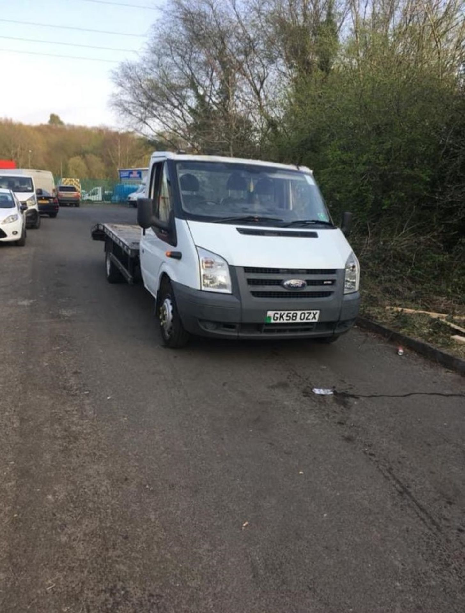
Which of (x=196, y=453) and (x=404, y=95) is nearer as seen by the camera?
(x=196, y=453)

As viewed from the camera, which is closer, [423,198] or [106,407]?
[106,407]

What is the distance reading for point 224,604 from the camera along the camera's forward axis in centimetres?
223

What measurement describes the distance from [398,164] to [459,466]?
303 inches

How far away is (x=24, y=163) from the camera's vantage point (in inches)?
2783

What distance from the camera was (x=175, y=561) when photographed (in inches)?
97.4

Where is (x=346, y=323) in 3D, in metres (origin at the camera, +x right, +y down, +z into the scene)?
(1.27, 0.19, 5.50)

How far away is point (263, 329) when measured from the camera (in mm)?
5102

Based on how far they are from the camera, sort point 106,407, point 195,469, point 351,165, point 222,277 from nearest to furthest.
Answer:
point 195,469 < point 106,407 < point 222,277 < point 351,165

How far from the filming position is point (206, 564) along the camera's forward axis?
96.9 inches

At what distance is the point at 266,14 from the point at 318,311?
70.4ft

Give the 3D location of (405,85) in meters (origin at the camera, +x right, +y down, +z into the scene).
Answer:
(3.62, -4.64, 10.33)

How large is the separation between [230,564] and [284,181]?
15.8 ft

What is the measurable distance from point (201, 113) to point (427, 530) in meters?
27.6

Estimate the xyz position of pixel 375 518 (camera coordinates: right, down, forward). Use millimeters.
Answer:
(836, 1242, 2881)

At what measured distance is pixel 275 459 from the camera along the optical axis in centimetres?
347

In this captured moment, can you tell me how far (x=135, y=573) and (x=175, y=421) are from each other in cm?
159

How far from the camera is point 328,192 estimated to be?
39.7 feet

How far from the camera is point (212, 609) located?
2197mm

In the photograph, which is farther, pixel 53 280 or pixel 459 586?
pixel 53 280

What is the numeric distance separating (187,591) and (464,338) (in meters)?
5.00

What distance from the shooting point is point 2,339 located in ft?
19.2

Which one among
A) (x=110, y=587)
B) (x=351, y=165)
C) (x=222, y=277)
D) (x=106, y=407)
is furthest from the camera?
(x=351, y=165)
